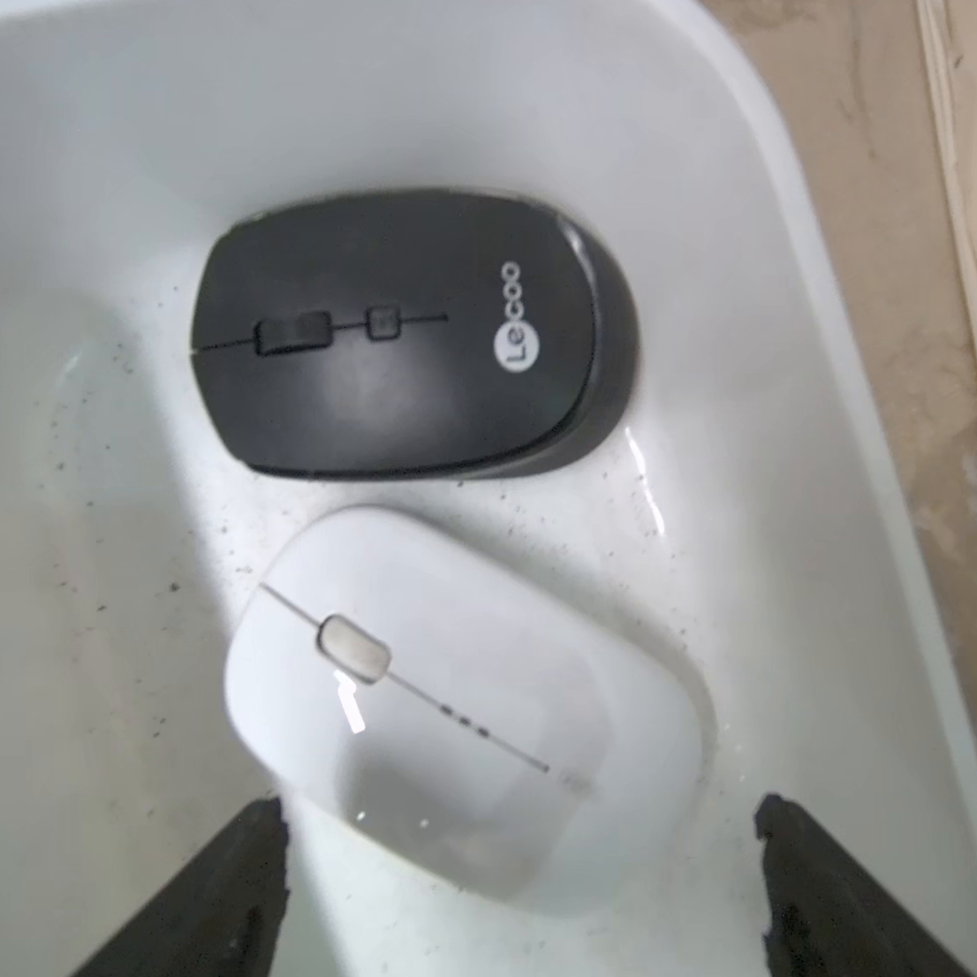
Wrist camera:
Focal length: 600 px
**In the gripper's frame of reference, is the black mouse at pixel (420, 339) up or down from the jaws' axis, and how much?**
Up by 2.4 inches.

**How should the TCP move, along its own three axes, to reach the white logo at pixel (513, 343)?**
Left by 0.1 inches / up by 2.3 inches / forward by 2.5 inches.

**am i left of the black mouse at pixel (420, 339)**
Nope.

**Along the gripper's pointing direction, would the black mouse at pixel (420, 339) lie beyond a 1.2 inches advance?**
Yep.

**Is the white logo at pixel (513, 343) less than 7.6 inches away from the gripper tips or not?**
Yep.

